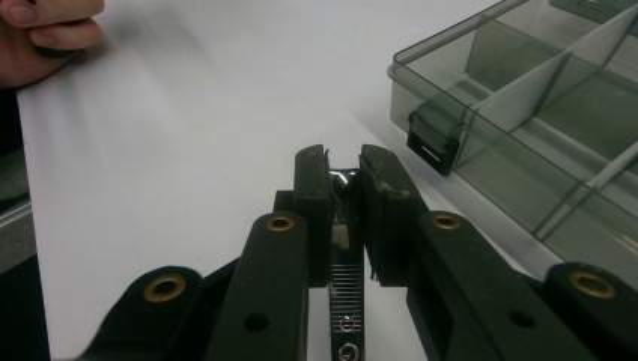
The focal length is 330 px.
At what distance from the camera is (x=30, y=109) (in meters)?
0.24

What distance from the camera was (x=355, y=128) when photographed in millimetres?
192

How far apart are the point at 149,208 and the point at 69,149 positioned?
85mm

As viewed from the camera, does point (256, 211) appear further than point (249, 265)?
Yes

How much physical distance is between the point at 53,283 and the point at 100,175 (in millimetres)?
65

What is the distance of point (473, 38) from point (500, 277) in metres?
0.17

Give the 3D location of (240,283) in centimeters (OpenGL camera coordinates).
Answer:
(-1.4, -1.8, -5.6)

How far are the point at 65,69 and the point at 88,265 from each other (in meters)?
0.20

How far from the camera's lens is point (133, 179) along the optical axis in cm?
18.8

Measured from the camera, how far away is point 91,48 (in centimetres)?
28.3

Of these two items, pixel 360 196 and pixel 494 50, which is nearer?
pixel 360 196

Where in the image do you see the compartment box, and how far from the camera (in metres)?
[527,128], 0.176 metres

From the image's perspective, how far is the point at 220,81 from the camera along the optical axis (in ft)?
0.77

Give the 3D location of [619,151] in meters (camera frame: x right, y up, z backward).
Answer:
(0.140, 0.014, -0.151)

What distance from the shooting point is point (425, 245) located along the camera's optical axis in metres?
0.07

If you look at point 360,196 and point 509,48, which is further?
point 509,48

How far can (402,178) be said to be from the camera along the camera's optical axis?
0.08 meters

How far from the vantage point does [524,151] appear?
118 millimetres
